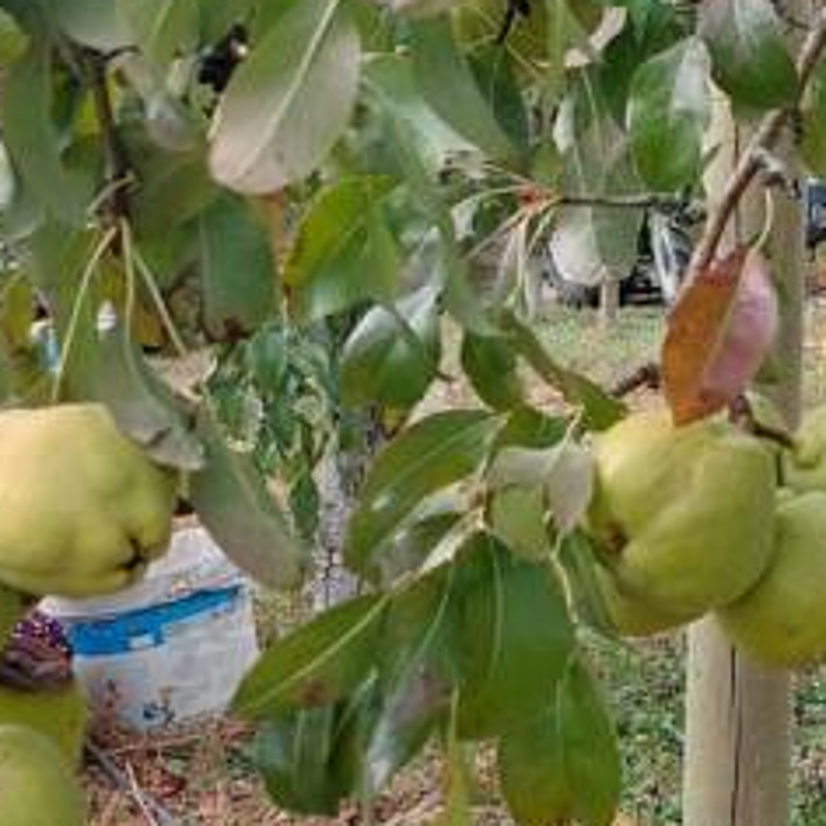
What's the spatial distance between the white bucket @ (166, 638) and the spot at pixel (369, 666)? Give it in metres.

approx. 2.85 meters

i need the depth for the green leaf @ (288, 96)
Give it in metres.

approx. 1.06 meters

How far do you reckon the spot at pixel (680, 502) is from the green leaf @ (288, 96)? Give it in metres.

approx. 0.25 meters

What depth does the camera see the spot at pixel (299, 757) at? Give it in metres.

approx. 1.27 meters

